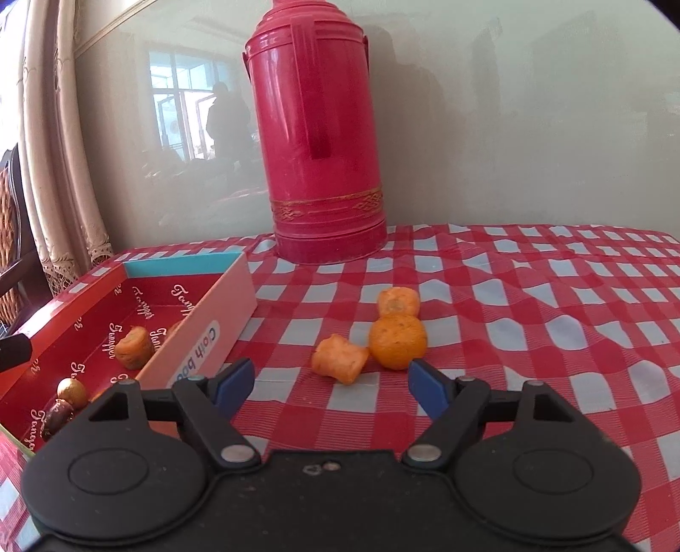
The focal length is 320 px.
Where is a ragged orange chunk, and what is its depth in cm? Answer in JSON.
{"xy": [340, 359], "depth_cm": 18.9}
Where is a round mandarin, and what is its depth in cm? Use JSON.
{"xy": [397, 342], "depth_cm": 18.8}
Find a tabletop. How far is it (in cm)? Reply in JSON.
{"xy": [531, 297], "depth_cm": 24.3}
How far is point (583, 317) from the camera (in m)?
0.21
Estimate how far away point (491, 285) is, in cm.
27.3
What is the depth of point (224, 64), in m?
0.41
